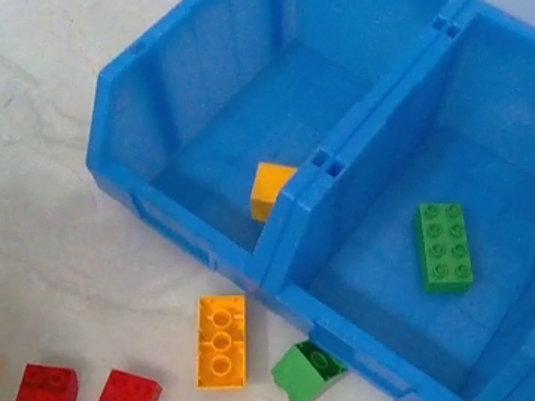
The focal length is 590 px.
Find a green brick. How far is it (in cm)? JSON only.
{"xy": [443, 240], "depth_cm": 41.8}
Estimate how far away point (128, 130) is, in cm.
40.0
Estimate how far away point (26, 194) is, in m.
0.454
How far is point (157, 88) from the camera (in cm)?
40.3
